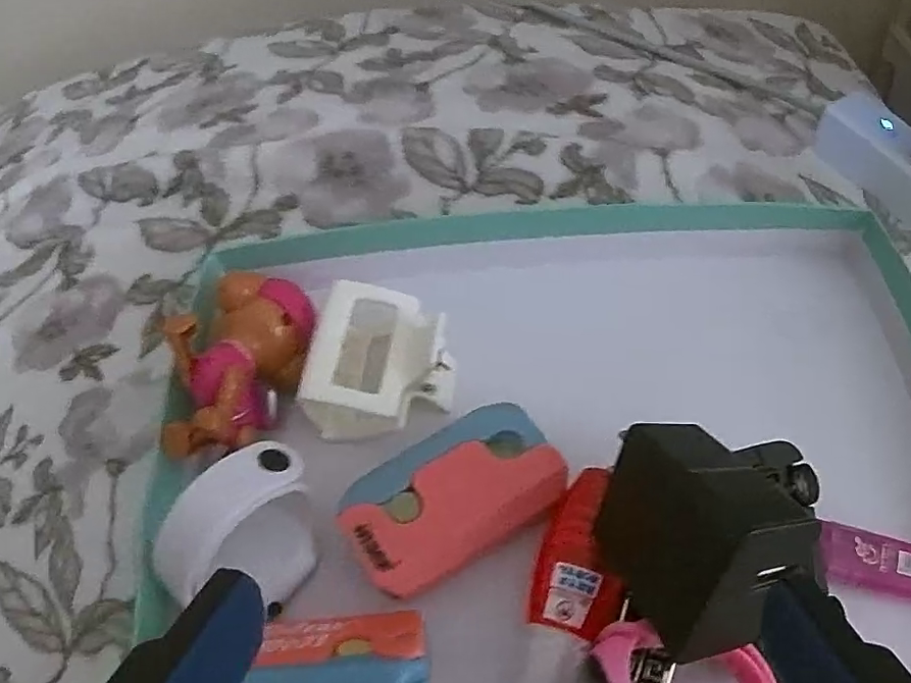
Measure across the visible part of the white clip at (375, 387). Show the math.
True span ≈ 5.3 cm
Endpoints: (361, 439), (402, 294)
Apparent span = √((402 - 361)² + (439 - 294)²) = 151 px
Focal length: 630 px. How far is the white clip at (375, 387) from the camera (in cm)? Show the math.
Depth = focal length · true span / apparent span = 630 · 5.3 / 151 = 22.1 cm
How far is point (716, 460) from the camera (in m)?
0.149
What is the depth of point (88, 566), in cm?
19.5
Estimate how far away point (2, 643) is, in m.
0.176
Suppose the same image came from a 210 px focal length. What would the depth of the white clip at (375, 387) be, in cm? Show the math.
Depth = focal length · true span / apparent span = 210 · 5.3 / 151 = 7.4 cm
